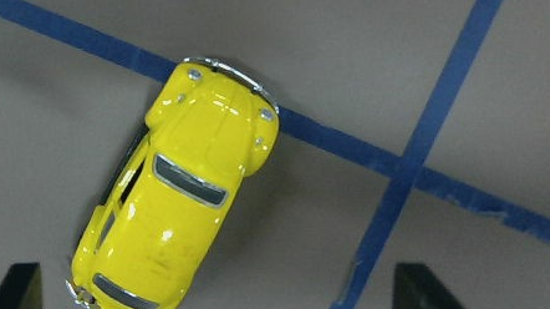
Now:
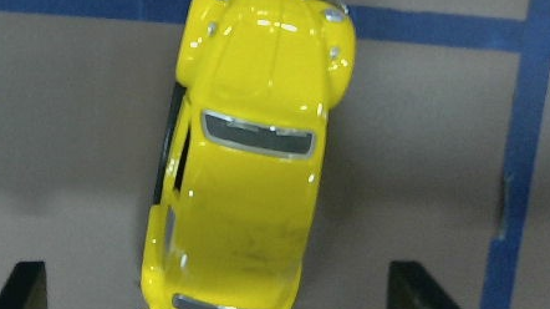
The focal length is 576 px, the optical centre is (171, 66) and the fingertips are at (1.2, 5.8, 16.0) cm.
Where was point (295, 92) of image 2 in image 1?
[224, 159]
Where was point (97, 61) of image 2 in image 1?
[90, 88]
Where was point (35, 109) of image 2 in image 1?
[34, 107]
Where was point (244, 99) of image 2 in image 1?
[187, 153]
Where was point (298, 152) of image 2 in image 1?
[212, 202]
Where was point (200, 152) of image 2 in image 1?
[146, 181]
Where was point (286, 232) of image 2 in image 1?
[188, 253]
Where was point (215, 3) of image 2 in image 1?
[189, 80]
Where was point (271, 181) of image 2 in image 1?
[188, 216]
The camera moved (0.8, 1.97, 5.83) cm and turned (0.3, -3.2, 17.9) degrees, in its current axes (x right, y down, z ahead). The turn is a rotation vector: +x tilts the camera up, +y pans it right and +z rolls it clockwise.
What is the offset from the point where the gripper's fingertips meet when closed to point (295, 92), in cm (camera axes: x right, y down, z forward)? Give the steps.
In image 1: (224, 159)
Lens distortion: small
With the camera's turn undone = (224, 159) rotated by (-0.3, 3.2, -17.9) degrees = (283, 137)
Shift in y = 137 - 92 = 45 px
Pixels from centre = 137 - 66 = 71 px
Depth = (focal length × move down - pixels from centre × move ahead) / shift = (576 × 1.97 - 71 × 5.83) / 45 = (1134.72 - 413.93) / 45 = 720.79 / 45 = 16.0 cm
Right of the camera = (x - centre x) × depth / focal length = (295 - 171) × 16.0 / 576 = 3.4 cm
Down from the camera = (y - centre y) × depth / focal length = (92 - 66) × 16.0 / 576 = 0.7 cm
From the fingertips = (right, down, depth) - fingertips = (3.4, 0.7, 16.0) - (1.2, 5.8, 16.0) = (2.2, -5.1, 0.0) cm
Between the fingers? no
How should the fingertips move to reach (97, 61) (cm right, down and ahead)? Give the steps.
In image 1: (90, 88)
Lens distortion: small
With the camera's turn undone = (90, 88) rotated by (-0.3, 3.2, -17.9) degrees = (133, 110)
Shift in y = 110 - 61 = 49 px
Pixels from centre = 110 - 66 = 44 px
Depth = (focal length × move down - pixels from centre × move ahead) / shift = (576 × 1.97 - 44 × 5.83) / 49 = (1134.72 - 256.52) / 49 = 878.2 / 49 = 17.9 cm
Right of the camera = (x - centre x) × depth / focal length = (97 - 171) × 17.9 / 576 = -2.3 cm
Down from the camera = (y - centre y) × depth / focal length = (61 - 66) × 17.9 / 576 = -0.2 cm
From the fingertips = (right, down, depth) - fingertips = (-2.3, -0.2, 17.9) - (1.2, 5.8, 16.0) = (-3.5, -6.0, 1.9) cm
Between the fingers? no
